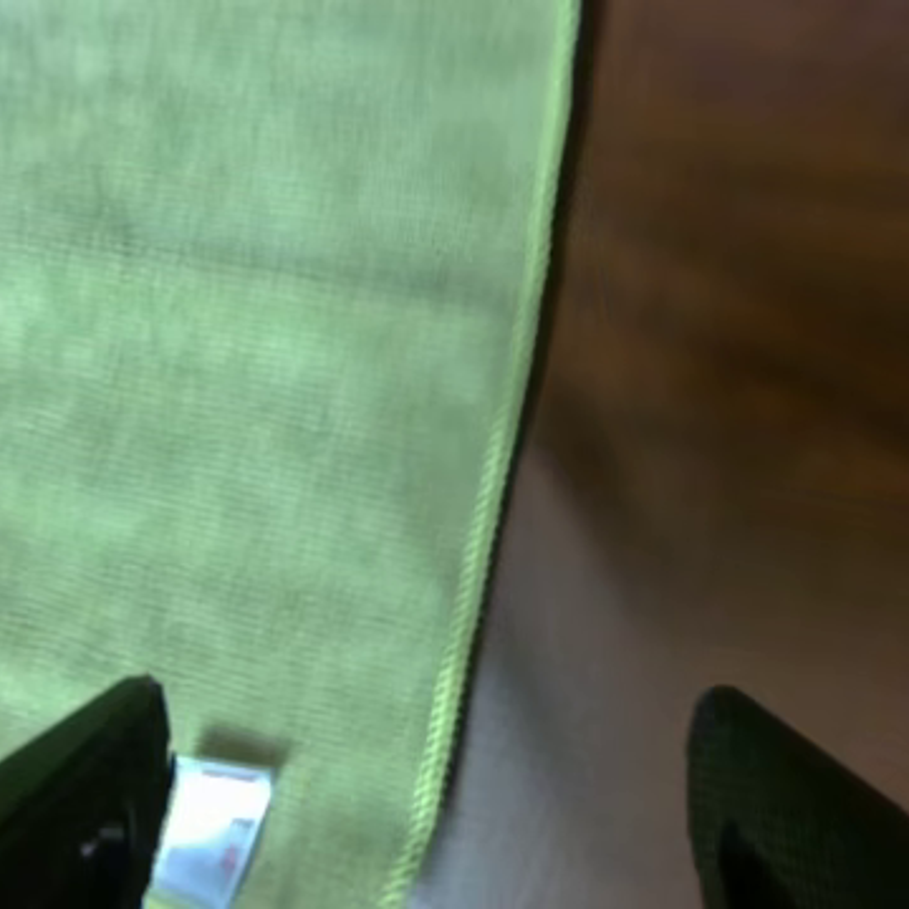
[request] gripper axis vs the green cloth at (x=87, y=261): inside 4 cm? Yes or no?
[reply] no
